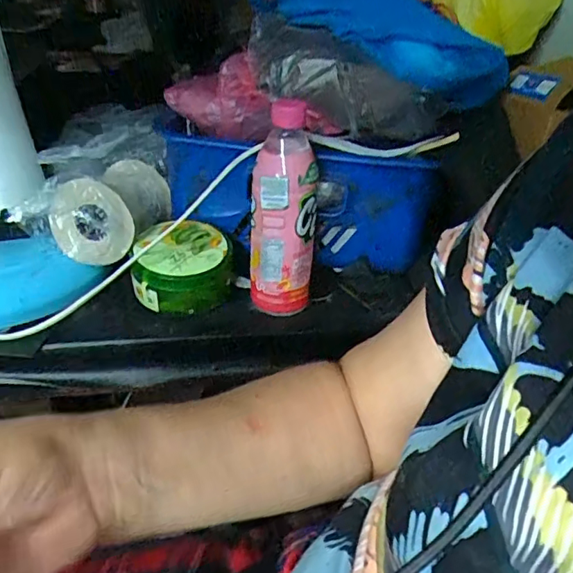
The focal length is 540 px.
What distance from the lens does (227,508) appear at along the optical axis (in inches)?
11.22

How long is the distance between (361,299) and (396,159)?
15.3 centimetres

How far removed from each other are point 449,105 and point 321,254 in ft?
0.662

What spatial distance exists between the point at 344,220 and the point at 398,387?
298mm

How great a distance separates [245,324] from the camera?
0.559 m

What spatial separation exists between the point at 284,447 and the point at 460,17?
1.696ft

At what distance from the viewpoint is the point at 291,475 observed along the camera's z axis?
313 millimetres

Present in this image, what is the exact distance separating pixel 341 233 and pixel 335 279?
6.2 cm

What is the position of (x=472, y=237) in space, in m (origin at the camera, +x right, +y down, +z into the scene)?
(0.093, -0.024, 0.270)

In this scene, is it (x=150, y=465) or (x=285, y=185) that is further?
(x=285, y=185)

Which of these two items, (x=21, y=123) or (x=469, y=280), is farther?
(x=21, y=123)

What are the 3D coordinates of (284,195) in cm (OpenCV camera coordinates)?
(-0.2, -8.1, 48.4)

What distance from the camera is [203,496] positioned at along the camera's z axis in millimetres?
272

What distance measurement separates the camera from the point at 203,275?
532 millimetres

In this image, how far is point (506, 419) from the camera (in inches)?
8.19

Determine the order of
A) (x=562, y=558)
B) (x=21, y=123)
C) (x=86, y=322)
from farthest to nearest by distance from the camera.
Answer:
(x=21, y=123)
(x=86, y=322)
(x=562, y=558)

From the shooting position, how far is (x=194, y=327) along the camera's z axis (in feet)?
1.775

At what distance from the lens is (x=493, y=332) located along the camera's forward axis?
9.21 inches

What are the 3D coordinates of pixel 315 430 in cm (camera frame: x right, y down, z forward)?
(1.8, 8.6, 32.3)

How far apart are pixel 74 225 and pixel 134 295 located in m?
0.092

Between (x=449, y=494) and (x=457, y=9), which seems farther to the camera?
(x=457, y=9)

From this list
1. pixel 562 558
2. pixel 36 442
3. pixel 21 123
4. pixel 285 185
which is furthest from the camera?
pixel 21 123

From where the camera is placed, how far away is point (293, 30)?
52.9 cm
